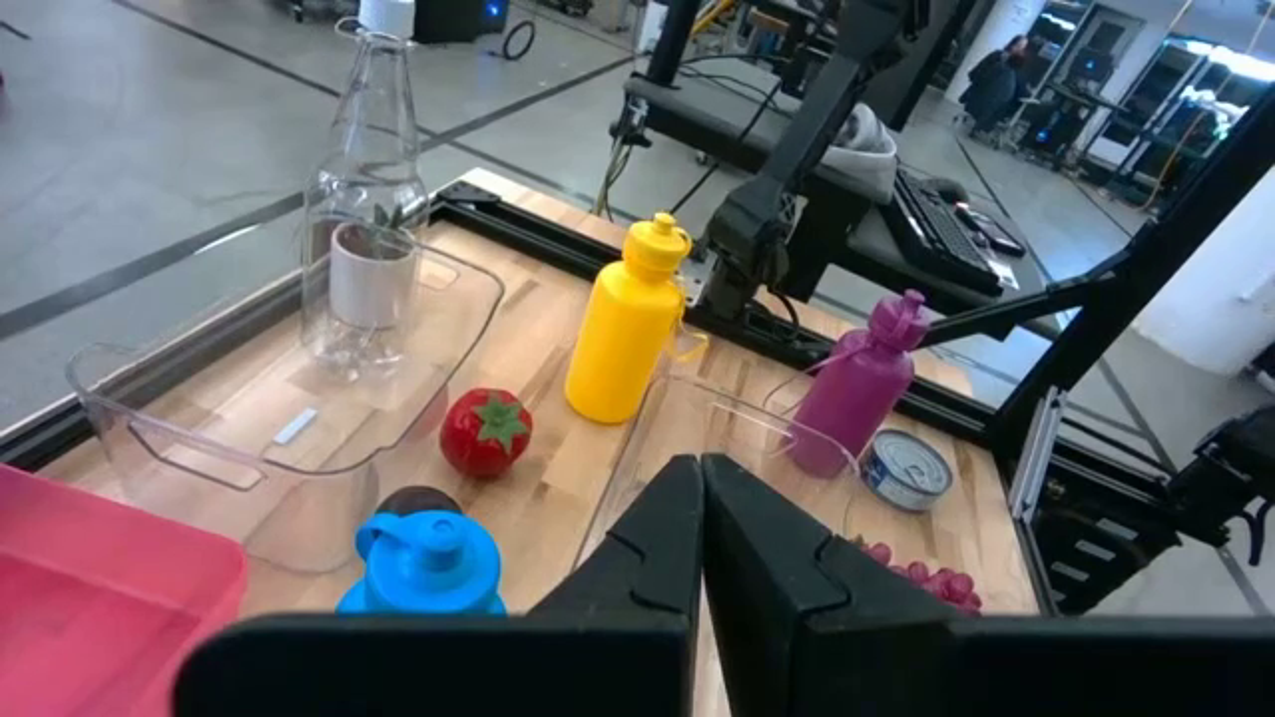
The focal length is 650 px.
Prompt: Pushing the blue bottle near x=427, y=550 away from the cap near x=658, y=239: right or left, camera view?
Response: left

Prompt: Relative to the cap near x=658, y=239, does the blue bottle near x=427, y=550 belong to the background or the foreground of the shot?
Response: the foreground

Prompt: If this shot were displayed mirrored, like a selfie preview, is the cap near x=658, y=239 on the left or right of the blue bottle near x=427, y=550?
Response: left

